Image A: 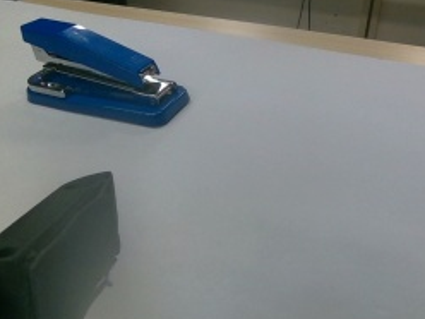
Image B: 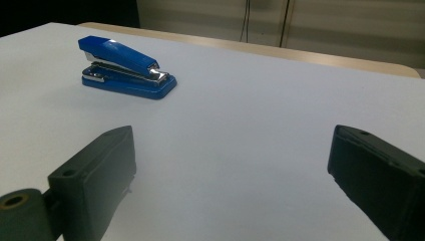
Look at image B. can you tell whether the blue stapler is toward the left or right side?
Left.

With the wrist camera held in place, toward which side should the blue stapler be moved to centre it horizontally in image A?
Right.

